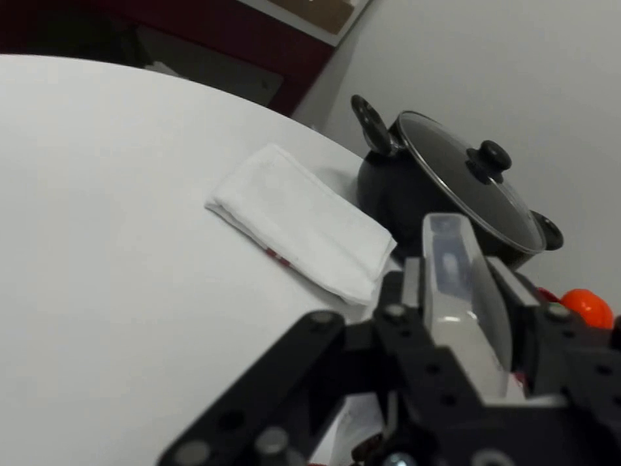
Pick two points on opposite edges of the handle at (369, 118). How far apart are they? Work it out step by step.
Physical size ≈ 7.3 cm
Edges: (358, 94), (386, 155)
Apparent size = √((386 - 358)² + (155 - 94)²) = 67 px
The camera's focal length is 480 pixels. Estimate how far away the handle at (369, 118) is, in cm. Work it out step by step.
Distance = focal length × physical size / apparent size = 480 × 7.3 / 67 = 52.3 cm
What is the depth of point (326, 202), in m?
0.493
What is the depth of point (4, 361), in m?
0.244
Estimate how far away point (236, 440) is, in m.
0.085
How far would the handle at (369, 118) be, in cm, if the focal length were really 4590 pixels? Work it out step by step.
Distance = focal length × physical size / apparent size = 4590 × 7.3 / 67 = 500.1 cm
